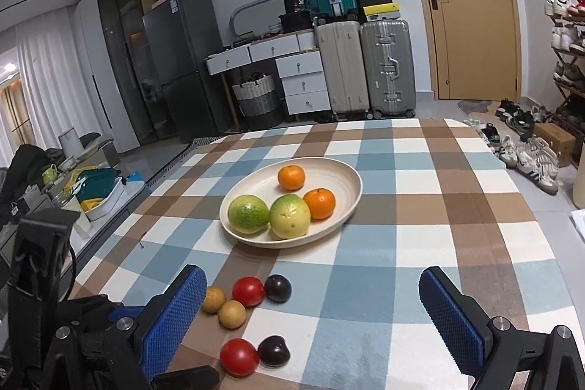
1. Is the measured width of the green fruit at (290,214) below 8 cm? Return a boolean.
True
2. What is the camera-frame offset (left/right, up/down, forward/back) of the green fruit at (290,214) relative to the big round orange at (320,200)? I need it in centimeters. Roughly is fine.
3 cm left, then 1 cm down, then 3 cm back
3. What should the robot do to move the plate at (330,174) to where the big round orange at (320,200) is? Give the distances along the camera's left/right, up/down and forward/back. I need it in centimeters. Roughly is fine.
2 cm left, then 4 cm down, then 9 cm back
